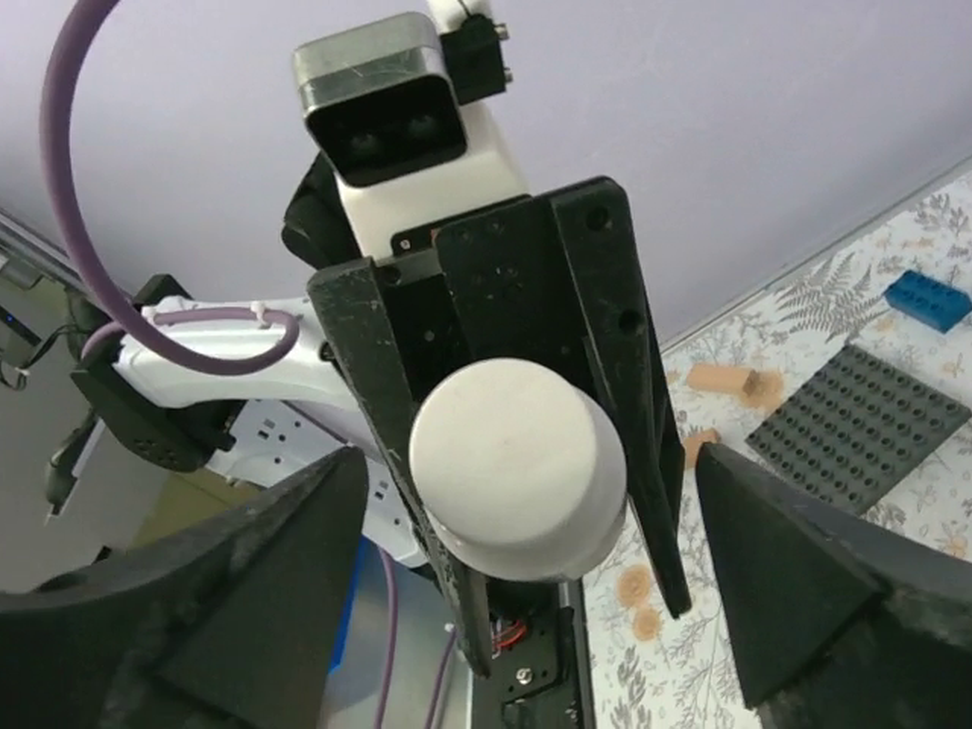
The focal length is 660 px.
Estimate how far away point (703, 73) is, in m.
0.646
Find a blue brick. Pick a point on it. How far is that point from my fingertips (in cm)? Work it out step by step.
Where the fingertips would meet: at (531, 452), depth: about 14.9 cm
Blue brick: at (928, 299), depth: about 54.2 cm
Forward = object depth - fingertip depth = 54.2 - 14.9 = 39.3 cm
Right of the fingertips: about 32.8 cm
Down from the fingertips: about -7.8 cm
Distance = sqrt(forward^2 + right^2 + down^2) = sqrt(39.3^2 + 32.8^2 + (-7.8)^2) = 51.8 cm
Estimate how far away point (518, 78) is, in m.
0.644
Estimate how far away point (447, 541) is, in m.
0.145
